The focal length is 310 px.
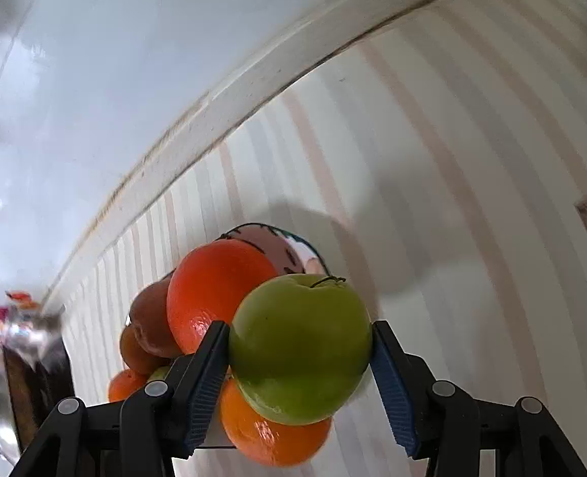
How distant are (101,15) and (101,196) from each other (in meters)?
0.238

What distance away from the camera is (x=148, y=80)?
0.754 feet

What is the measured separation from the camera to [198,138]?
301mm

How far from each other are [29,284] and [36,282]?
2.2 centimetres

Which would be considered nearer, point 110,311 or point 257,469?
point 257,469

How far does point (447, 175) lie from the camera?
17.9 centimetres

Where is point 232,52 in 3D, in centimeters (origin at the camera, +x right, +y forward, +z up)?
(-5.3, 23.5, 16.1)

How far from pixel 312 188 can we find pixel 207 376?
174mm

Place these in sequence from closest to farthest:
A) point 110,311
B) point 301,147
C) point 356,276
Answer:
point 356,276, point 301,147, point 110,311

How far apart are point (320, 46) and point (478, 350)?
0.262 meters

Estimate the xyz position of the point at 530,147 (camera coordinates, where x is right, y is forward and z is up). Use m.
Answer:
(0.147, 0.149, 0.058)

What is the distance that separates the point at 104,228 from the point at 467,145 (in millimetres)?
425

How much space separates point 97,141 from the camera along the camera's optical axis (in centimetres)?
26.6

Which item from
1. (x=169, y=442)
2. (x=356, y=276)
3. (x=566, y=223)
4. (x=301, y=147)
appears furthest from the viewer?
(x=301, y=147)

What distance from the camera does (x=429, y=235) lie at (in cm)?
18.1

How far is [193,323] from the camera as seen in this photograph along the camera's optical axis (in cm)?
17.0

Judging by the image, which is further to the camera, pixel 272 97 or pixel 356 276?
pixel 272 97

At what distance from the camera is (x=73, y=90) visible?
202 millimetres

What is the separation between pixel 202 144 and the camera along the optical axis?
309mm

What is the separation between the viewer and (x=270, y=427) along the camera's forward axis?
0.442ft

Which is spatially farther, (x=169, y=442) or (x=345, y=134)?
(x=345, y=134)

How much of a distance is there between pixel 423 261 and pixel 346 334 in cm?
10.6

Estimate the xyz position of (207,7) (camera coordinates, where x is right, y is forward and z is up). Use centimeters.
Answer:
(-6.6, 18.7, 17.7)
